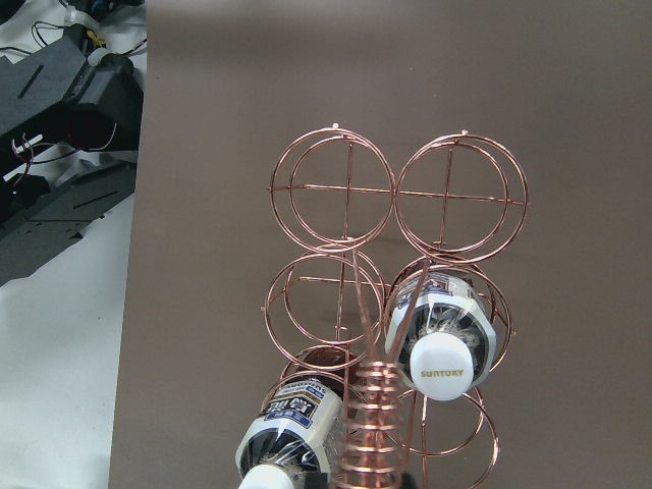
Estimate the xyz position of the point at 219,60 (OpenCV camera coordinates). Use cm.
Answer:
(-11.6, -20.2, 51.3)

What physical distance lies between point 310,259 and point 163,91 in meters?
0.24

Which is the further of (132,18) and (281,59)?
(132,18)

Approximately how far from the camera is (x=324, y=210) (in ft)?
1.68

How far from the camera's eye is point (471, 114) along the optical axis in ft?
1.61

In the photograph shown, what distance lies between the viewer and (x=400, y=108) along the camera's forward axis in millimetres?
499

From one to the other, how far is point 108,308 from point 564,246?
56.9cm

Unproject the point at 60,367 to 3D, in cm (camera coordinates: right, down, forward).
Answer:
(-36.9, 16.7, 65.7)

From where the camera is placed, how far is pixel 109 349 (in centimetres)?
64.6

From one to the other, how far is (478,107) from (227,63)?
270 mm

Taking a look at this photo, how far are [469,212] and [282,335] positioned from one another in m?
0.24

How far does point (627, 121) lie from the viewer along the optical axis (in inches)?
18.79

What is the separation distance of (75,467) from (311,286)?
1.481 feet

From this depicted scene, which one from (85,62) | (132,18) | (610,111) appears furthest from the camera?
(132,18)

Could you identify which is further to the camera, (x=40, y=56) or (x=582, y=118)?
(x=40, y=56)

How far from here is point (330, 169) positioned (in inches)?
20.03

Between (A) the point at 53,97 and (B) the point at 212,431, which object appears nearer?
(A) the point at 53,97

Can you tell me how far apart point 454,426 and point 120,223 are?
48.5 centimetres

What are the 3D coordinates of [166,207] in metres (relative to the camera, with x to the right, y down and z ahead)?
(-0.178, -0.044, 0.527)

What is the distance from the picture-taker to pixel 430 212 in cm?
50.1

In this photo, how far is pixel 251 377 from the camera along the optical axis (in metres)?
0.53

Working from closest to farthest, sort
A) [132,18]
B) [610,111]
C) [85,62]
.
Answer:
1. [610,111]
2. [85,62]
3. [132,18]

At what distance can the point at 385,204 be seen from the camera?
1.656ft
